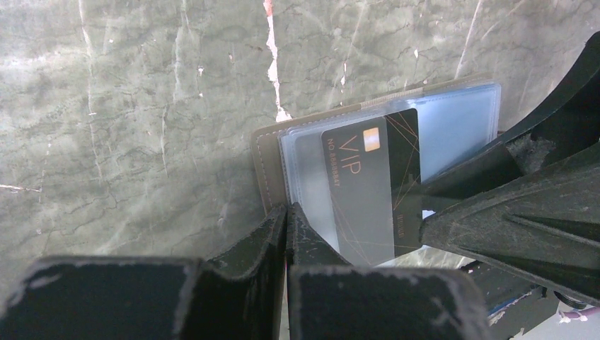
The spot at x=363, y=176 is at a depth of 16 centimeters.
Between the spot at x=224, y=292 and the spot at x=314, y=196, the object deeper in the scene is the spot at x=314, y=196.
Between the spot at x=564, y=79 and the spot at x=187, y=136, the one more in the foreground is the spot at x=187, y=136.
A string stretched from the spot at x=314, y=196 to the spot at x=363, y=176 would measure 3 centimeters.
